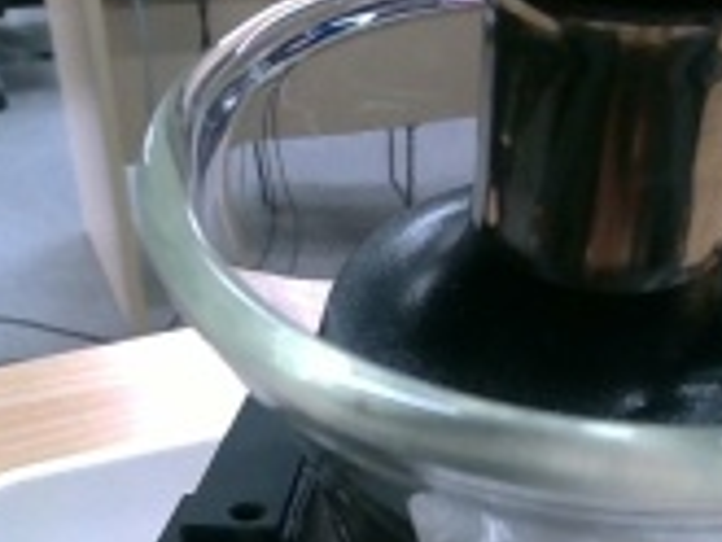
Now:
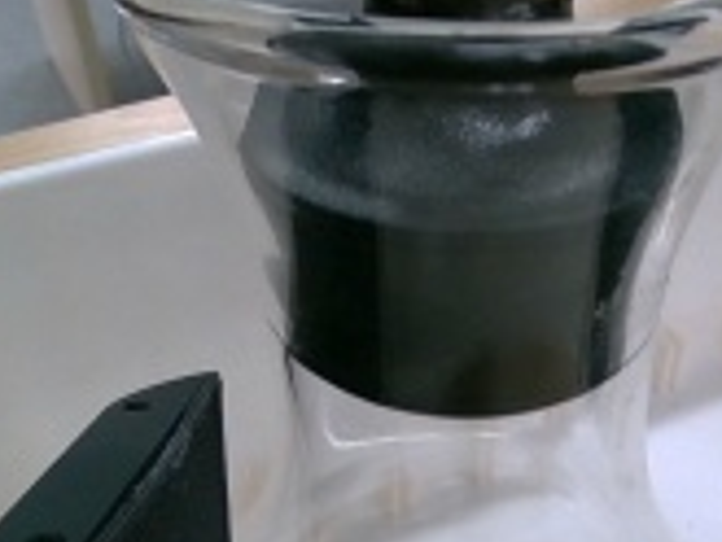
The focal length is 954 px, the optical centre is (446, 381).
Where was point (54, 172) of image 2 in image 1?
[141, 450]
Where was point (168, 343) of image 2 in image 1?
out of view
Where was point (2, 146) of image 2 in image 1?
[63, 362]
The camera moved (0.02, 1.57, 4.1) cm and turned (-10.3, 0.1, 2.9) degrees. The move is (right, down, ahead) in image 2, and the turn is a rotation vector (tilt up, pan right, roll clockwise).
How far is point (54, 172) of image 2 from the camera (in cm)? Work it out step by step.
In image 1: (141, 450)
Lens distortion: small
Without the rotation = (141, 450) rotated by (10.3, -0.1, -2.9) degrees = (138, 294)
Disparity in y = 294 - 172 = 122 px
Pixels from centre = 294 - 381 = -87 px
Depth = (focal length * move down - pixels from centre * move ahead) / disparity = (954 * 1.57 - (-87) * 4.1) / 122 = (1497.78 - (-356.7)) / 122 = 1854.48 / 122 = 15.2 cm
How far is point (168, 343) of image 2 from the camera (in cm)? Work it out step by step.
In image 1: out of view, so can't triangulate
Estimated depth ~ 17.4 cm
